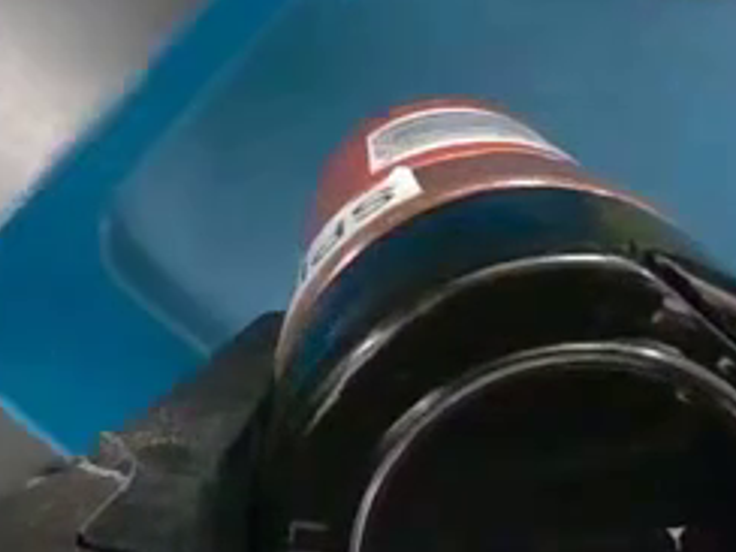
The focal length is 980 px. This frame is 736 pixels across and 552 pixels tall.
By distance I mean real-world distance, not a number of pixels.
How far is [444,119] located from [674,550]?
0.07 meters

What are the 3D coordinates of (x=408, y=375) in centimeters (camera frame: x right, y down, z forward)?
(0.3, 0.7, 6.9)

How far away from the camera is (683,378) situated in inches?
2.63

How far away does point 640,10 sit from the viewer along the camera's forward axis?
23.0 centimetres

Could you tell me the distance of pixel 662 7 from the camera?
0.756 ft

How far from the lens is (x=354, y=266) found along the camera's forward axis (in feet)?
0.27

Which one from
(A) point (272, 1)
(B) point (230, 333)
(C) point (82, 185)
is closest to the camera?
(C) point (82, 185)

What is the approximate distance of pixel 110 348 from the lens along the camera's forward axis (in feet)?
0.70

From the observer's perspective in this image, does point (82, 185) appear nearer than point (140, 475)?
No

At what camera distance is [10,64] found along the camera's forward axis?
0.747 feet

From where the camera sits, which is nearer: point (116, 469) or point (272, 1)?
point (116, 469)

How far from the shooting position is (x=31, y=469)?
251 millimetres

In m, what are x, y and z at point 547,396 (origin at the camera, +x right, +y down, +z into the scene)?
(0.012, 0.008, 0.067)

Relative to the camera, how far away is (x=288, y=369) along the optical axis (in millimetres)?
79

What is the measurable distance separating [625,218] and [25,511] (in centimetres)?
4.8

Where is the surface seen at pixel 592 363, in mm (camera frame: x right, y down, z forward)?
(15, 6, 67)

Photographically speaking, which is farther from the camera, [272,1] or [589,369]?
[272,1]

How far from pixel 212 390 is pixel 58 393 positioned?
0.11 metres

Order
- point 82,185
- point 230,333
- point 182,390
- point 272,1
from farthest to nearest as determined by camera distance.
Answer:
1. point 230,333
2. point 272,1
3. point 82,185
4. point 182,390

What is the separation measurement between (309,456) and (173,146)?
17.3 cm

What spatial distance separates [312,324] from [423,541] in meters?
0.02

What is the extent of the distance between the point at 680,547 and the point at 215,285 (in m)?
0.18

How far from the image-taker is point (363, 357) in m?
0.07
